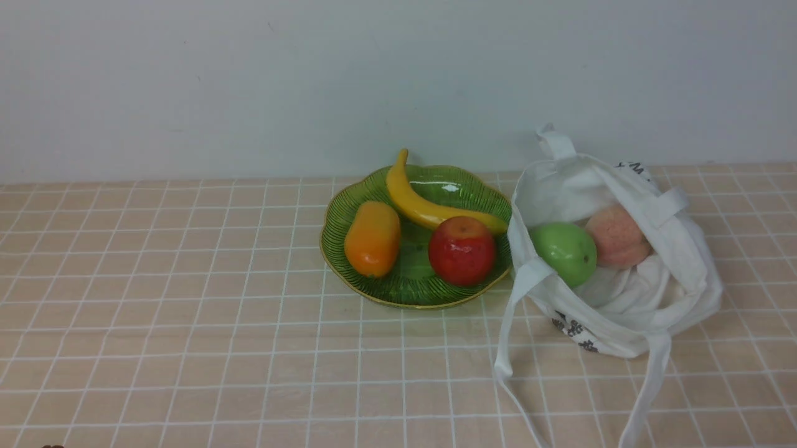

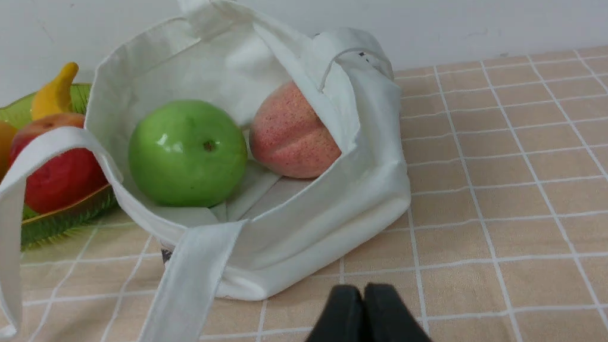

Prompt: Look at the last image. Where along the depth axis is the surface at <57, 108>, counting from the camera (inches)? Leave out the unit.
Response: 21.2

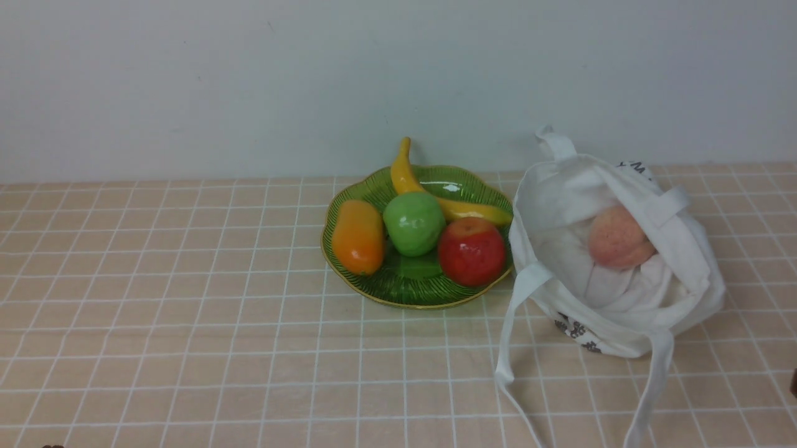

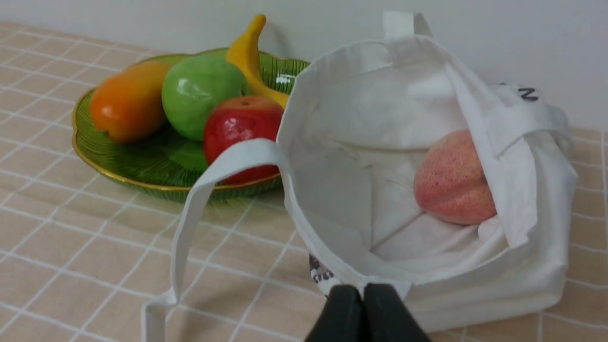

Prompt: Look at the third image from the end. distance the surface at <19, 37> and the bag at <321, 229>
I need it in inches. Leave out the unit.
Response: 18.1

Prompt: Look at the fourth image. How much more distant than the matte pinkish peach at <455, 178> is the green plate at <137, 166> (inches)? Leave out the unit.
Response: 4.4

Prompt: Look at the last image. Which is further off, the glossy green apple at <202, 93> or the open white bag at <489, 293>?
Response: glossy green apple

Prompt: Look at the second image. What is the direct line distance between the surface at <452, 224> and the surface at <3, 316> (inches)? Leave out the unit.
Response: 12.0

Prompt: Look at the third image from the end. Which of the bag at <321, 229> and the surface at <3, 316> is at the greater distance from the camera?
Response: surface at <3, 316>

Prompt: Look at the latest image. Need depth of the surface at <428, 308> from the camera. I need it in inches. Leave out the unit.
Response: 12.8

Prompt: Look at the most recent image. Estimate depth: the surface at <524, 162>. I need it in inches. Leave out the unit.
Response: 13.5

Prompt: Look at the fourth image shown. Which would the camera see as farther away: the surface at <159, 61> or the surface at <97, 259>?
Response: surface at <159, 61>

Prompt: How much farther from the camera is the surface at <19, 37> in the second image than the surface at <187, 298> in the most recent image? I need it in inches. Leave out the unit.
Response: 8.4

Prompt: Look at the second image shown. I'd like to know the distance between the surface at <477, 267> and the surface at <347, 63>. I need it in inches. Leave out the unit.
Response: 6.2

